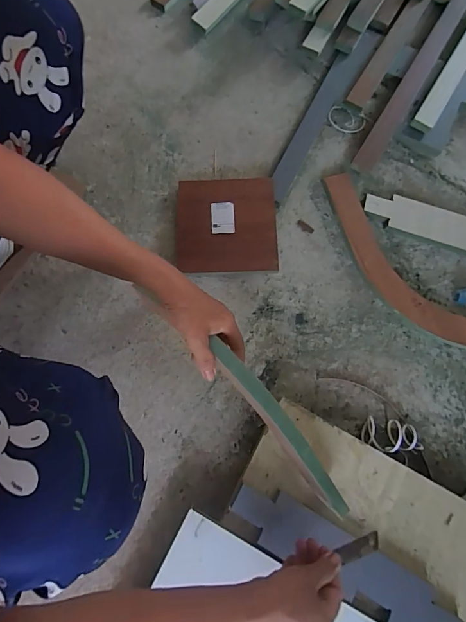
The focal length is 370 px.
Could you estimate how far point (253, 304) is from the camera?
64.2 centimetres

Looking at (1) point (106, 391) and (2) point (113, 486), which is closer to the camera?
(2) point (113, 486)

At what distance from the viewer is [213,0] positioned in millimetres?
701

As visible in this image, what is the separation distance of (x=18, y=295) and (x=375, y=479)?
62.7 centimetres

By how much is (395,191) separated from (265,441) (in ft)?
1.687

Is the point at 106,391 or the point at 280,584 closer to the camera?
the point at 106,391

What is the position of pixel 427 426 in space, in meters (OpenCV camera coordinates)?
(0.308, 0.179, 0.616)

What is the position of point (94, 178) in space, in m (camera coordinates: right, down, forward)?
(-0.258, -0.248, 0.653)

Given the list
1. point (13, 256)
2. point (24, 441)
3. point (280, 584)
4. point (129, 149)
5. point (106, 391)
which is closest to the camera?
point (24, 441)

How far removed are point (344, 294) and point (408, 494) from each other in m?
0.308

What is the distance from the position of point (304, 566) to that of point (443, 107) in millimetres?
795

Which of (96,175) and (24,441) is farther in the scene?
(96,175)

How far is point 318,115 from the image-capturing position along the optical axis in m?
0.711

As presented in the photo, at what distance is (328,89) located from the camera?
2.334 feet

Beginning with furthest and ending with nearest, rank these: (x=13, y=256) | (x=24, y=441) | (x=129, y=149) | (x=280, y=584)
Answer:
(x=129, y=149) → (x=13, y=256) → (x=280, y=584) → (x=24, y=441)

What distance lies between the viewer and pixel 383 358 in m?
0.635

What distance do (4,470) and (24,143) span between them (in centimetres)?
28.9

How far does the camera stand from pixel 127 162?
2.200 ft

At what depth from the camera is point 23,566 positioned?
21.8cm

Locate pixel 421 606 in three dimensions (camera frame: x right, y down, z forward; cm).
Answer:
(24.1, 37.5, 52.1)

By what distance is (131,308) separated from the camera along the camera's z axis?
62.2 centimetres

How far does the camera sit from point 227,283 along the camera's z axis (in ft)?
2.118

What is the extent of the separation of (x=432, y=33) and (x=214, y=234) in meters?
0.639
